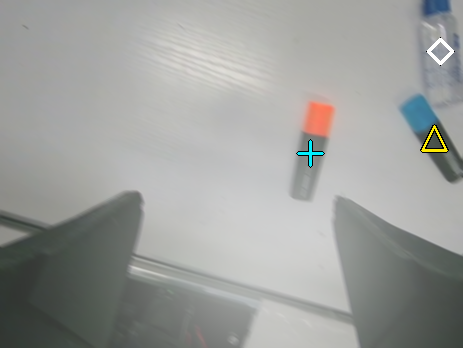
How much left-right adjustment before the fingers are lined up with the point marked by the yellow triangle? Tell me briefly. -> 20.0 centimetres right, roughly.
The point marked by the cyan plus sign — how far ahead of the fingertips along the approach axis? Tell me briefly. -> I'd say 16.1 centimetres.
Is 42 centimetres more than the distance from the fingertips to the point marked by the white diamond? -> yes
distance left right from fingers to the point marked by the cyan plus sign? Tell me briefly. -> Roughly 6.8 centimetres right.
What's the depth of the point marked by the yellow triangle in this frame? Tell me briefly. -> Estimated at 37.2 centimetres.
